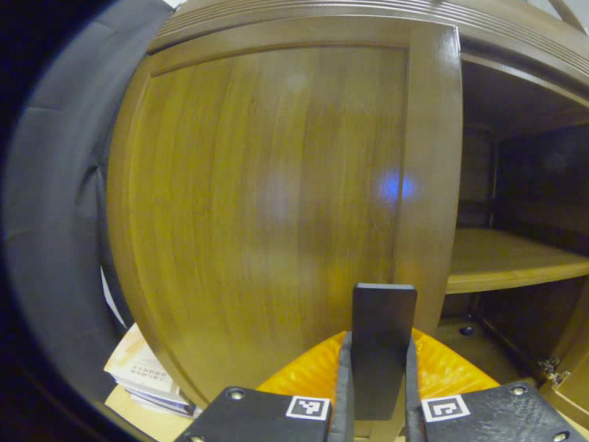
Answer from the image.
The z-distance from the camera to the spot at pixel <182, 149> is 180 millimeters.
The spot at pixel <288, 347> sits 186 millimeters from the camera.
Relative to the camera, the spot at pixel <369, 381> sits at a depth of 117 millimeters.
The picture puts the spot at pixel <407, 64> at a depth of 131 millimeters.
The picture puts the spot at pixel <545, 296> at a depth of 237 millimeters.
